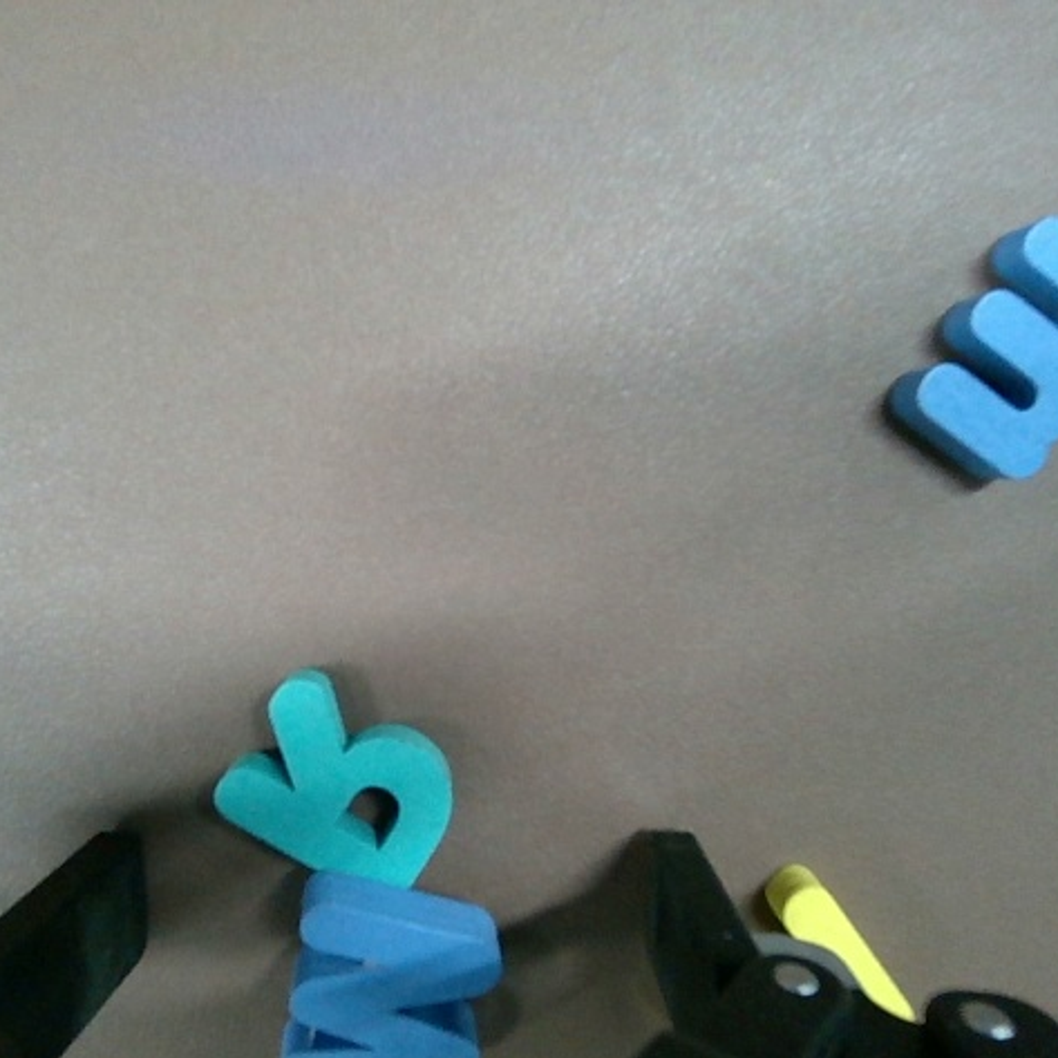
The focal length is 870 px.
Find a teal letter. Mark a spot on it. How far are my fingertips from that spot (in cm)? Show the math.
Where the fingertips would meet: pixel (395, 874), depth ≈ 16.4 cm
Teal letter: pixel (338, 781), depth ≈ 13.2 cm
Ahead = object depth - fingertip depth = 13.2 - 16.4 = -3.2 cm
Right of the fingertips ≈ -0.7 cm
Down from the fingertips ≈ -2.6 cm
Total distance = √(ahead² + right² + down²) = √((-3.2)² + (-0.7)² + (-2.6)²) = 4.2 cm
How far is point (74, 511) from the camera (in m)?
0.14
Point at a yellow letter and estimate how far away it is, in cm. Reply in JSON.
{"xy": [837, 936], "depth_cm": 13.7}
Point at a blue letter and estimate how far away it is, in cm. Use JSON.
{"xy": [388, 976], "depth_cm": 13.0}
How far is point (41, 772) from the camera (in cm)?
13.8
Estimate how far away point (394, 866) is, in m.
0.13
